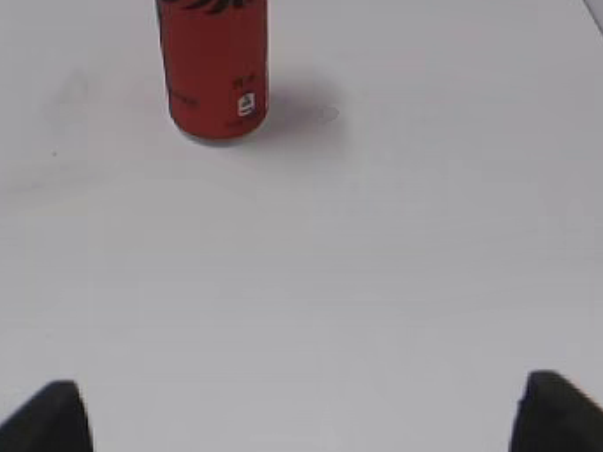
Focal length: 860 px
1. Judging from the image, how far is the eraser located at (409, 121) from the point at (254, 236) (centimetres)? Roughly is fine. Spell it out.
Not in this picture.
2. Tell me how far into the scene the red can sits, measured from the camera. (Unit: centimetres) Roughly is fine. Spell it out.
Forty-one centimetres.
3. Tell which is farther away: the point at (127, 262) or the point at (67, 37).
The point at (67, 37).
